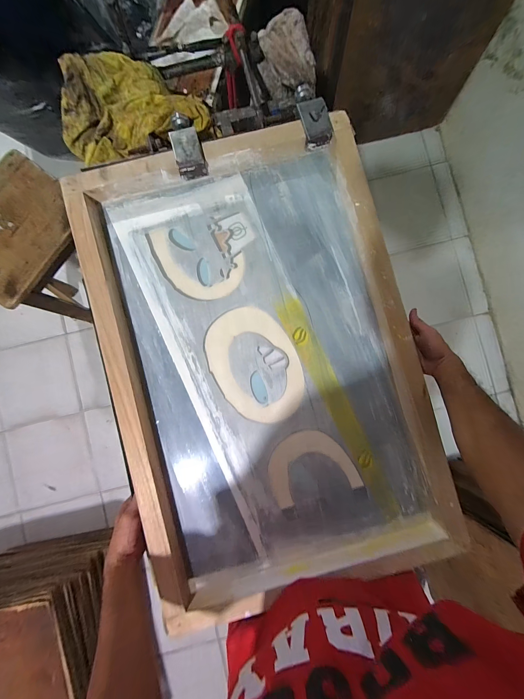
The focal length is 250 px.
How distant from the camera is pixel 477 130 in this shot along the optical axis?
45.51 inches

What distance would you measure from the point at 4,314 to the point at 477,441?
1976 millimetres

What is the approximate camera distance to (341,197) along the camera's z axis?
53.0 centimetres

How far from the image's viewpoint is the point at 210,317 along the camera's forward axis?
0.517 meters

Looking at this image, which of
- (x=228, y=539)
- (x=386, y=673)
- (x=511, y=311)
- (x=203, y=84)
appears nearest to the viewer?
(x=386, y=673)

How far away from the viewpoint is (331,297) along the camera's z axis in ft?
1.723

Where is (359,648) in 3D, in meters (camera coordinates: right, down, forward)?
(0.100, 0.306, 0.260)

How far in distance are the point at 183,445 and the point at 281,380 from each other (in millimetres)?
236

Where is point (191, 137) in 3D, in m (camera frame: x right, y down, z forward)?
(-0.135, -0.405, 0.487)

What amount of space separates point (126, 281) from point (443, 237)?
1.478m

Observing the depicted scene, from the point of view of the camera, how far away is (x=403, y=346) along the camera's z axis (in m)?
0.482

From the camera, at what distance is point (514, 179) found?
1.065 metres

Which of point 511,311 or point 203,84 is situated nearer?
point 203,84

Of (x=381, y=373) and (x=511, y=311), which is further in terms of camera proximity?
(x=511, y=311)

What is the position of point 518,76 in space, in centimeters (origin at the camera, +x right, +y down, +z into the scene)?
(97.1, -103.1, 96.1)

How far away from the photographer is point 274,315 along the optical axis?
1.701 feet

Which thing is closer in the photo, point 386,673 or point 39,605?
point 386,673

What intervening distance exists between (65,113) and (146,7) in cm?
64.9

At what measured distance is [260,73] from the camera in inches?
23.39

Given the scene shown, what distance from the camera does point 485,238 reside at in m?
1.232

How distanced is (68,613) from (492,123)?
2.459 meters

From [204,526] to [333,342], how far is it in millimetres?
444

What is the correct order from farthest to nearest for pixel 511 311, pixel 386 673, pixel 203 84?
pixel 511 311, pixel 203 84, pixel 386 673
